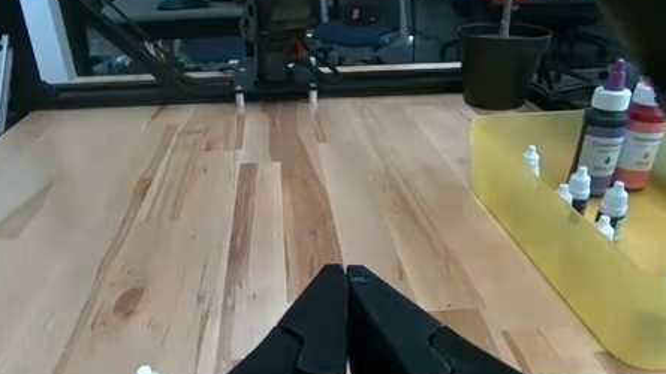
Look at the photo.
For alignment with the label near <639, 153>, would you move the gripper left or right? Right!
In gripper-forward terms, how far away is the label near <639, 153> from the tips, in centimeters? 32.7 cm along the approach axis.
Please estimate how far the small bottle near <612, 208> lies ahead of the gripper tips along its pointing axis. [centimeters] Approx. 24.9 cm.
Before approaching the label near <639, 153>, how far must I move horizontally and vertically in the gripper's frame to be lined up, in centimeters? In the gripper frame, pointing the fingers straight at the label near <639, 153> calls for a shift of 29.5 cm right and 5.6 cm down.
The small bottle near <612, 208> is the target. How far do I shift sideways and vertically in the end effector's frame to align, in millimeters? It's 228 mm right and 79 mm down in the gripper's frame.
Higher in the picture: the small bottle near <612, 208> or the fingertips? In the picture, the small bottle near <612, 208> appears higher than the fingertips.
